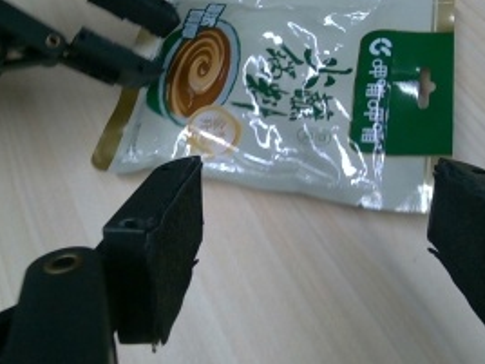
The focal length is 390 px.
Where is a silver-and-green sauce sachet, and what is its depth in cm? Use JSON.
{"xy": [294, 80], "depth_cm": 21.5}
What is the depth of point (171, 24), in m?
0.211
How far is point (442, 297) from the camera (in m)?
0.176
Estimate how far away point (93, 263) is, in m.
0.064
